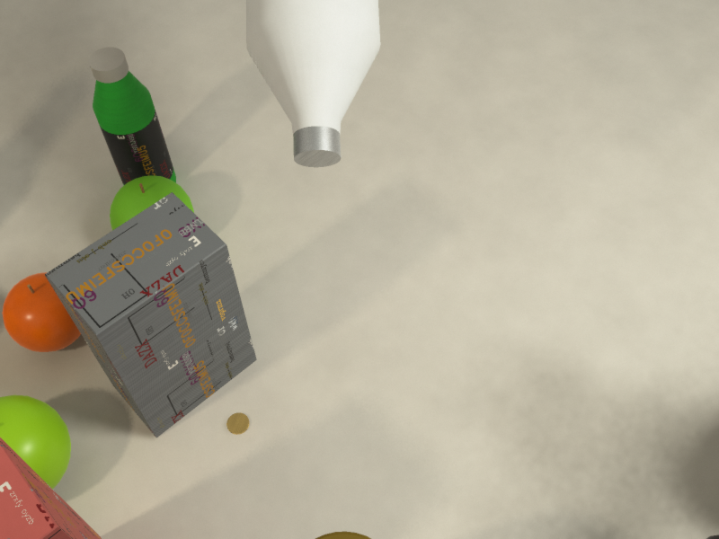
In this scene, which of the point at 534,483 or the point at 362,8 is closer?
the point at 362,8

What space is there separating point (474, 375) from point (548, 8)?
0.498 m

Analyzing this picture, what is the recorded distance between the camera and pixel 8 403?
0.578 meters

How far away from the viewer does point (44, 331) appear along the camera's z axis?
641 mm

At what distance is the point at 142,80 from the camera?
2.873 ft

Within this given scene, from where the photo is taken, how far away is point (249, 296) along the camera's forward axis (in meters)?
0.713

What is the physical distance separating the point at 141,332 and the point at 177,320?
0.097 feet

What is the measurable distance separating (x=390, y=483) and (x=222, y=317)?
0.183 meters

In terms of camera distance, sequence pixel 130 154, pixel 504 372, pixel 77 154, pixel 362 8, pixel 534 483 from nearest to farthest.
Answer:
pixel 362 8 → pixel 534 483 → pixel 504 372 → pixel 130 154 → pixel 77 154

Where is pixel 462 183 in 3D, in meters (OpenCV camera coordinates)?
(0.102, -0.085, 0.784)

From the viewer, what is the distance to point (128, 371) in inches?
21.61

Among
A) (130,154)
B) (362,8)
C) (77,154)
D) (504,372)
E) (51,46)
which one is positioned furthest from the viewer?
(51,46)

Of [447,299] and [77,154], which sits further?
[77,154]

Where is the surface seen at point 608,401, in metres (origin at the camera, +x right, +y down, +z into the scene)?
(0.205, 0.108, 0.650)

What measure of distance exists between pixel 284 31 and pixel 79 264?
0.676ft

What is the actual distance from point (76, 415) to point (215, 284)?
0.194 metres

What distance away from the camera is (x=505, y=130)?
824 mm

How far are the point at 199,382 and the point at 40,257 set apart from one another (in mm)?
228

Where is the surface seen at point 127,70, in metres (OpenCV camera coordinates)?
(-0.197, -0.169, 0.669)

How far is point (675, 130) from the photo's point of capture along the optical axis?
82.1 centimetres

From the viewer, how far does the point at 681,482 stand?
61.0 cm

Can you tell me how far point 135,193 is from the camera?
694mm
